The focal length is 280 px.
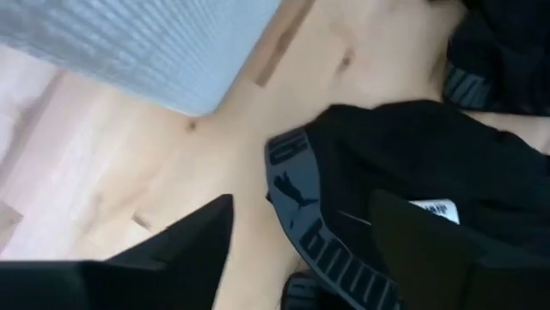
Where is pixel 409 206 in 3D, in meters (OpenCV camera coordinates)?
(0.042, 0.015, 0.088)

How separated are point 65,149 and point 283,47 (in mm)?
214

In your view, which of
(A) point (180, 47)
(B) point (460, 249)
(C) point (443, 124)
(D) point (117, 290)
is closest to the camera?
(D) point (117, 290)

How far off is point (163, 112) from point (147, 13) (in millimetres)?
150

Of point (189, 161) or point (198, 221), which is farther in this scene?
point (189, 161)

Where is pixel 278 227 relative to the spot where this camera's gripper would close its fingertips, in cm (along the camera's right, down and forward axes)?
(-0.9, 3.9, 12.2)

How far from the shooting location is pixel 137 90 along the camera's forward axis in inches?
5.40

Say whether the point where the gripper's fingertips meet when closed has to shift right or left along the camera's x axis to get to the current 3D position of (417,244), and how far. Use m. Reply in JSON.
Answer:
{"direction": "right", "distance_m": 0.028}

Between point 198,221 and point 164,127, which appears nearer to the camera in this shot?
point 198,221

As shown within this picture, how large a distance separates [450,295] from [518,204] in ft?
0.61

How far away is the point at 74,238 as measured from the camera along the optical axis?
23.9 cm

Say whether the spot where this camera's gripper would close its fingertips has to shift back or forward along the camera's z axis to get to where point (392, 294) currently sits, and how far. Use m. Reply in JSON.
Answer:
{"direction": "forward", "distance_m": 0.058}

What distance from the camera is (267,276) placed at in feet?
0.75

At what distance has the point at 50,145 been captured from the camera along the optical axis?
9.78 inches

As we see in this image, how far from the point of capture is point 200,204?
0.778 feet

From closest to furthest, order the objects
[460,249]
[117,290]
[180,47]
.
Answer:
1. [117,290]
2. [460,249]
3. [180,47]

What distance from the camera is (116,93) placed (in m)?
0.25

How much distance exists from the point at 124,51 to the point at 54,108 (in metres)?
0.20

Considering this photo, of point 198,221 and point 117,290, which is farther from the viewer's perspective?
point 198,221

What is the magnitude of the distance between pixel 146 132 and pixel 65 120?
0.08m

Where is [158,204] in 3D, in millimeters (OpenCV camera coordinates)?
(-102, 40, 239)

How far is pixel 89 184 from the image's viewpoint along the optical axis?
24.3 cm

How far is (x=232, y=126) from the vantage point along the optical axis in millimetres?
241

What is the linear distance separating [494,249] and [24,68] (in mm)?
361

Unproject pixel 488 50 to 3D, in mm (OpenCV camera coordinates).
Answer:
(155, -79, 202)

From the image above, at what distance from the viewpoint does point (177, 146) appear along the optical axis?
24.2 cm

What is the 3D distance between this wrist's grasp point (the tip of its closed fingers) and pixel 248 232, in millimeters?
135
